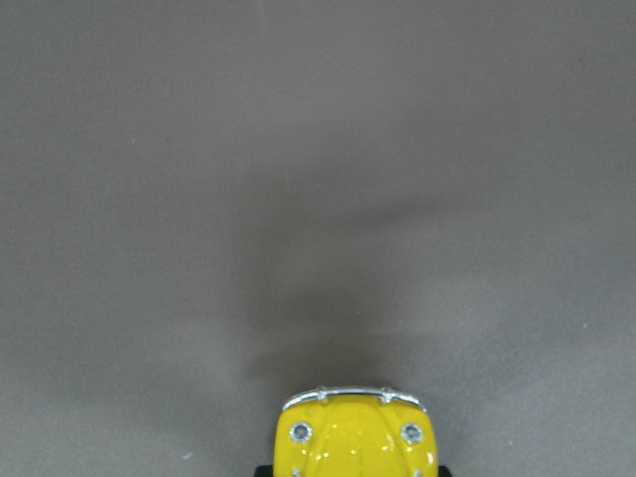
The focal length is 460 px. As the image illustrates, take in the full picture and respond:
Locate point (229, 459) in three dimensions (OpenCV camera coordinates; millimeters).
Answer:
(-32, 80, 168)

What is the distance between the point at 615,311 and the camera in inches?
6.68

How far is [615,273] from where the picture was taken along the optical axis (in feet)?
0.548

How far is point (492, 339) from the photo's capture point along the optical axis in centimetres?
16.8

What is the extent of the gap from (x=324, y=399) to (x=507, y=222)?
0.086m

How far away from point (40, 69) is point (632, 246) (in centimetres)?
20.7

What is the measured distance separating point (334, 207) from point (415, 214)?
28 mm

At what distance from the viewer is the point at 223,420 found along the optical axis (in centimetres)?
16.5

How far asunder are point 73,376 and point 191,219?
0.229 feet

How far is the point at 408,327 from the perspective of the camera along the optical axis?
0.163 meters

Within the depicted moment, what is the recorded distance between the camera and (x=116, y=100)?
0.469 feet

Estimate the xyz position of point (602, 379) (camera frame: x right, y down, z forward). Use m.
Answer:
(0.108, 0.053, 0.174)

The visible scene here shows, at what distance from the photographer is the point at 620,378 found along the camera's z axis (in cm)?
17.5

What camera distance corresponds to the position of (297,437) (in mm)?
138

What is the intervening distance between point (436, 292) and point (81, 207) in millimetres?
121

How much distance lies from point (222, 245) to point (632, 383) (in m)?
0.162

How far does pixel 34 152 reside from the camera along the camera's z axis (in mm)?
143

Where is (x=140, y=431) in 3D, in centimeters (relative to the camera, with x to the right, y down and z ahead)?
(-6.3, 6.8, 16.5)

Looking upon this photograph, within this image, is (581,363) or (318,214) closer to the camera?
(318,214)

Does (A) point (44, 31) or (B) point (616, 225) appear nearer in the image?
(A) point (44, 31)
